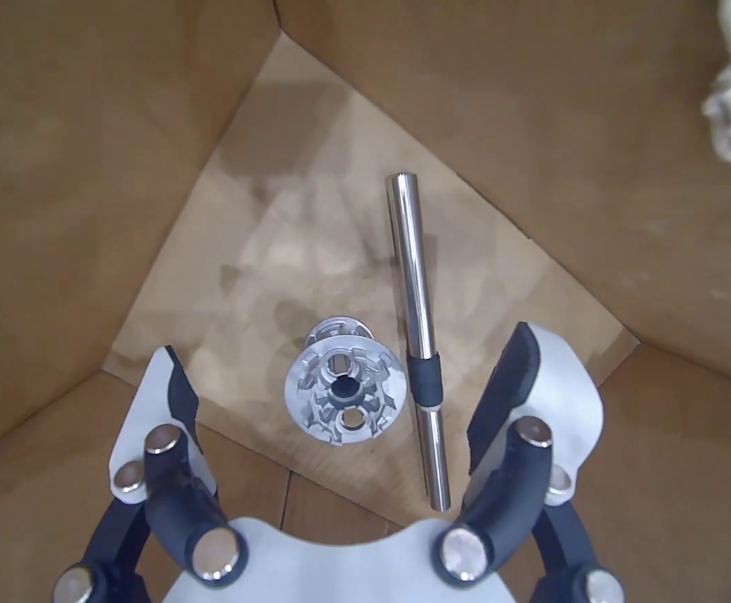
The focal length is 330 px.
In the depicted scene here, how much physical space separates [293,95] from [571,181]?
0.141 m

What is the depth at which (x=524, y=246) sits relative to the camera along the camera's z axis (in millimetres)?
208

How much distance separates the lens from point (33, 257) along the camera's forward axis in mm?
98

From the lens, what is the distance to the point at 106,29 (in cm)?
7.6

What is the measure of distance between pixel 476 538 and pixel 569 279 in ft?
0.652

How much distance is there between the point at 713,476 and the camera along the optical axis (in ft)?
0.510

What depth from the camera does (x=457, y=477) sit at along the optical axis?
0.801ft

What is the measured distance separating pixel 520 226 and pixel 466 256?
0.116ft

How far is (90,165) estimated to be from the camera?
0.100m

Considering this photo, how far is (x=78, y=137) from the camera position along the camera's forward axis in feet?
0.292

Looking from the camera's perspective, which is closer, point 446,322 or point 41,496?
point 41,496

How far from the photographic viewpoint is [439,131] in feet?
0.523

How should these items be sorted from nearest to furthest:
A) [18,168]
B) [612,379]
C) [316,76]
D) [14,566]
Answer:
[18,168] < [14,566] < [316,76] < [612,379]

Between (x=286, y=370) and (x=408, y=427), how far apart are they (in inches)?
3.71

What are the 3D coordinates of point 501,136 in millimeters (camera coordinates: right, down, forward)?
(53, -63, 130)

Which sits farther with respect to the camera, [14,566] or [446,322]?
[446,322]

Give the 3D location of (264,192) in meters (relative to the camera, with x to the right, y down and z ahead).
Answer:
(-0.057, -0.059, 0.187)

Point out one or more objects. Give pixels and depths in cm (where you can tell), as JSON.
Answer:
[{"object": "flanged metal hub", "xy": [344, 391]}, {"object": "black band", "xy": [423, 376]}, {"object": "polished steel rod", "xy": [415, 294], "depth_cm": 19.4}]
